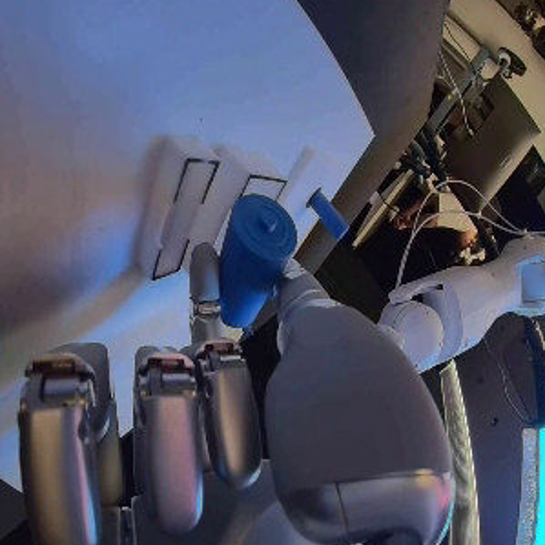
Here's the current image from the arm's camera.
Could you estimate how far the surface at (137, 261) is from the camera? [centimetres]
11.4cm

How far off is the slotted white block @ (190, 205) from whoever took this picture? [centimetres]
10.3cm

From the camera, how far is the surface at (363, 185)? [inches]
18.2in

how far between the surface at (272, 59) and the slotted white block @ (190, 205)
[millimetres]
66mm

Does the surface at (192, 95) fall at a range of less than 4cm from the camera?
no

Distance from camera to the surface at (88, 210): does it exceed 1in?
yes

